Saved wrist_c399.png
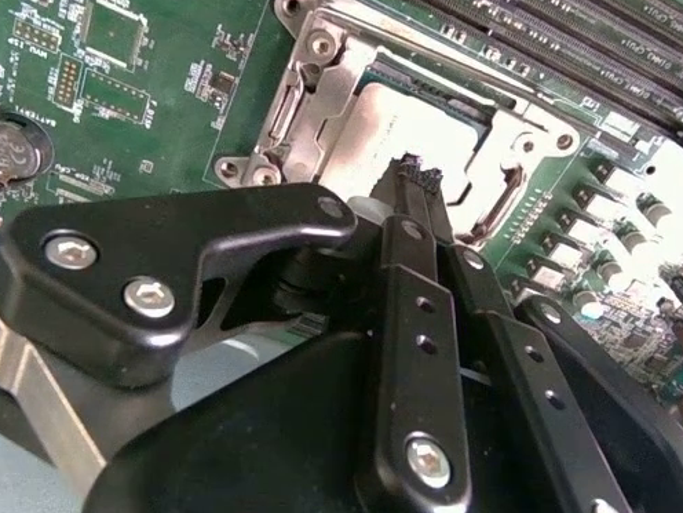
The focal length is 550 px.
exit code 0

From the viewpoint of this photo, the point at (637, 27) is 147 millimeters away.
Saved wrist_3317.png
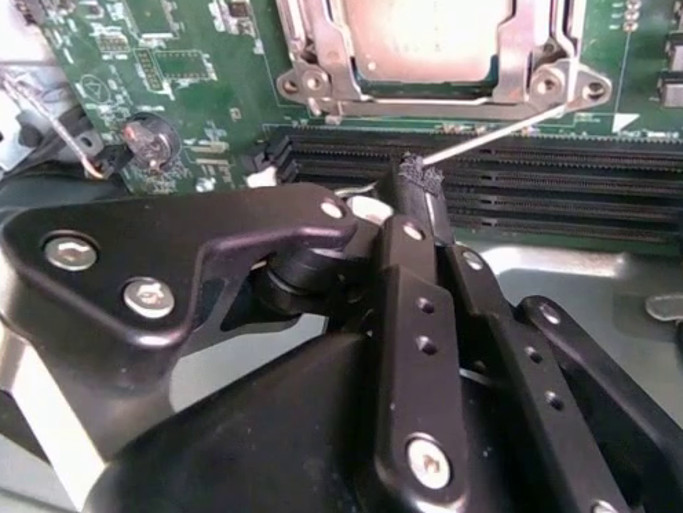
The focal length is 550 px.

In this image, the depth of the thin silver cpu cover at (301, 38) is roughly 158 millimeters.
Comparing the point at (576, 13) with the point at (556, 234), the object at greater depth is the point at (556, 234).
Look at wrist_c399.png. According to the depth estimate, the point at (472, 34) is 151 millimeters from the camera.
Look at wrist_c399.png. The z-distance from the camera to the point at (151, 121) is 174 millimeters.
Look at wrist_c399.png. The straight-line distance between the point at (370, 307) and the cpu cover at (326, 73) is 84 millimeters.
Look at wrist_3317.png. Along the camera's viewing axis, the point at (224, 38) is 174 millimeters out.
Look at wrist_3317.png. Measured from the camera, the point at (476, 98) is 155 millimeters away.
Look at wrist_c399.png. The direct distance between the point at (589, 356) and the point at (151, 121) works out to 143 millimeters.
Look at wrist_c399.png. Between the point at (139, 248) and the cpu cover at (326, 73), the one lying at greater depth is the cpu cover at (326, 73).
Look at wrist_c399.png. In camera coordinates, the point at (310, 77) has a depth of 161 millimeters.
